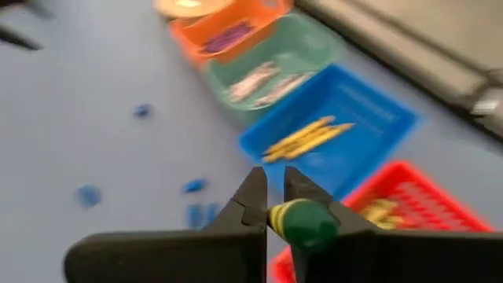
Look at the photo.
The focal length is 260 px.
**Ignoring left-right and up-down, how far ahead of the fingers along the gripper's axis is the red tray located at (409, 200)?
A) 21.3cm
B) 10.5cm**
B

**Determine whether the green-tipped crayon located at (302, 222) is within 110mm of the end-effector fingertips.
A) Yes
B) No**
A

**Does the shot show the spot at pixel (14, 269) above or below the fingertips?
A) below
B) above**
A

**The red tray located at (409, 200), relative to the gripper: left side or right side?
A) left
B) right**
B

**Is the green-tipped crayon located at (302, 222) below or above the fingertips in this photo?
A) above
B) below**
B

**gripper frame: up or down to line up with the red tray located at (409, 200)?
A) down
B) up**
A

